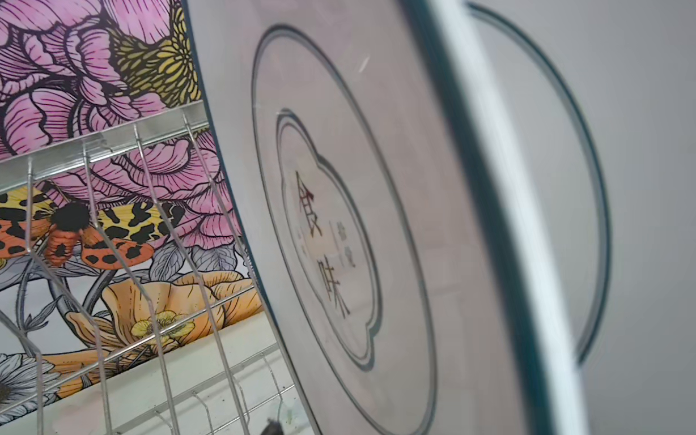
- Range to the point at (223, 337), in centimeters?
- 48.3 centimeters
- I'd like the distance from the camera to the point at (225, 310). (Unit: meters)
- 0.479 meters
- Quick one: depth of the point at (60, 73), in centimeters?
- 26.2 centimeters
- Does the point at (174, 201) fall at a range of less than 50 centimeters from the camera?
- yes
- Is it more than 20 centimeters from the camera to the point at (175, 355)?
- yes
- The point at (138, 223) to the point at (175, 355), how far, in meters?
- 0.192 meters
